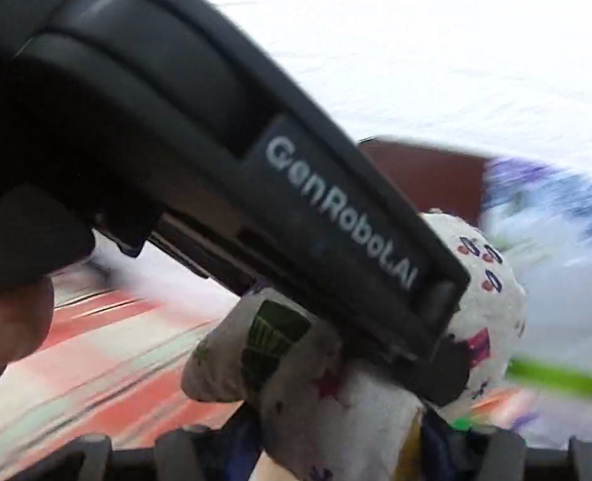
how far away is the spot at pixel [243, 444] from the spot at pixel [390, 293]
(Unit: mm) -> Around 51 mm.
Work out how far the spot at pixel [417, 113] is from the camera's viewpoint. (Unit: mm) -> It's about 507 mm away.
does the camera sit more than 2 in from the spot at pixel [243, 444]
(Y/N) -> Y.
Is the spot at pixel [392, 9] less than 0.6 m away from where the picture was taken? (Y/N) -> Y.
